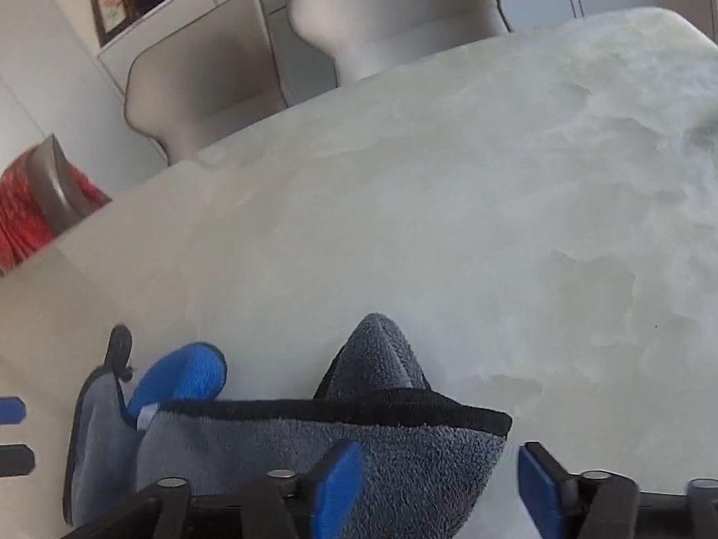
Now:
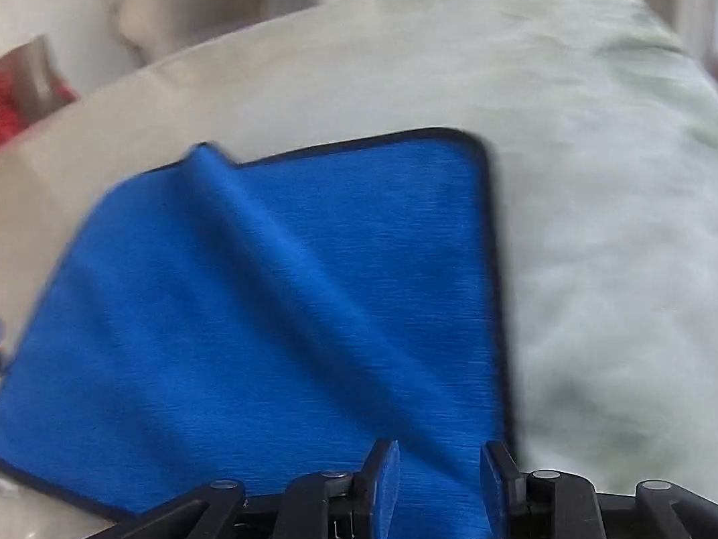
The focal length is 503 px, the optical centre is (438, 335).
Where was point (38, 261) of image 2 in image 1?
[53, 447]
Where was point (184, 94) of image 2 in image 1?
[190, 222]
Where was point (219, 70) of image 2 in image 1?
[227, 188]
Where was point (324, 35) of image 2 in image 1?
[343, 133]
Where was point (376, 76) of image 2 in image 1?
[412, 201]
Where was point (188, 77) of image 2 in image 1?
[195, 196]
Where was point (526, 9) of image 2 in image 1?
[586, 75]
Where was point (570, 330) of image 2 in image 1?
out of view
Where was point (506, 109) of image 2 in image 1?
[595, 256]
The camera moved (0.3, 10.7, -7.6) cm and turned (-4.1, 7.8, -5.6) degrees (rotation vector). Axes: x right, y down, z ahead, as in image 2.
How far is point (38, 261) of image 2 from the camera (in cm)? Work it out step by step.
Same point in image 1: (53, 447)
Lens distortion: too large to triangulate
Estimated depth ≈ 35.5 cm
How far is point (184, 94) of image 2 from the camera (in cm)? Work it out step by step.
Same point in image 1: (190, 222)
Lens distortion: too large to triangulate
Estimated depth ≈ 46.7 cm
